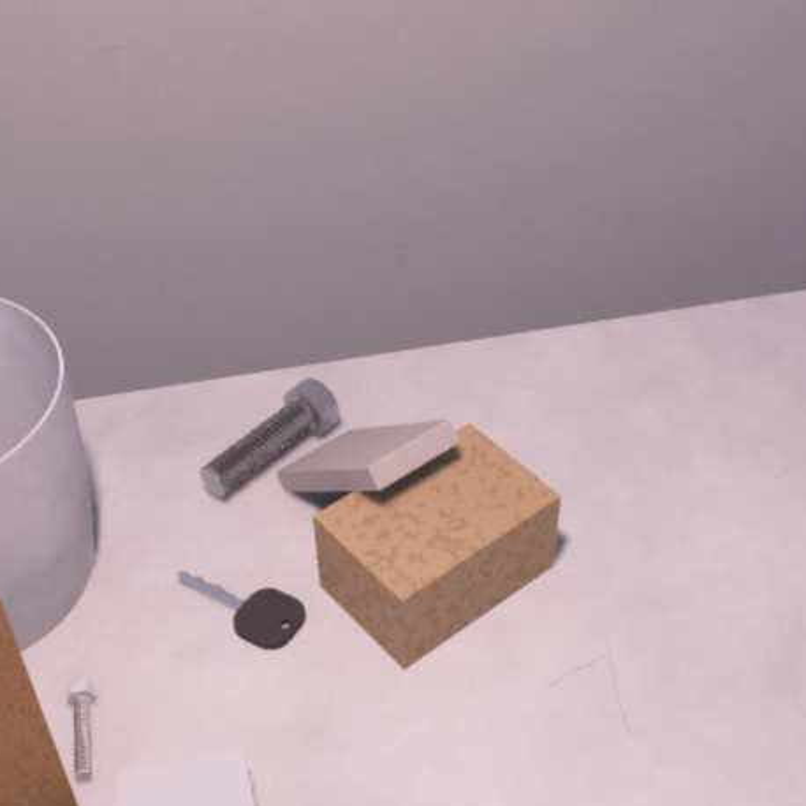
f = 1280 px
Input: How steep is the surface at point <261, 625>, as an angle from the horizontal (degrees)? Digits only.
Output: 0
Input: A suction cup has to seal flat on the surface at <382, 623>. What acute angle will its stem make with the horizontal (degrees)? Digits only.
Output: 0
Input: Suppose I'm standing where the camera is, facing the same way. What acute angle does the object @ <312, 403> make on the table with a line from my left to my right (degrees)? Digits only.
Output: 49
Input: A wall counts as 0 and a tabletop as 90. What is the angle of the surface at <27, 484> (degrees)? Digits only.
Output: 1
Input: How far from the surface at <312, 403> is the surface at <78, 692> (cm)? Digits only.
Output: 16.4
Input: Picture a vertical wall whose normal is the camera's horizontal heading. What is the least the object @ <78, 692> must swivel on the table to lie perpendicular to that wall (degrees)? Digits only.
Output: 10
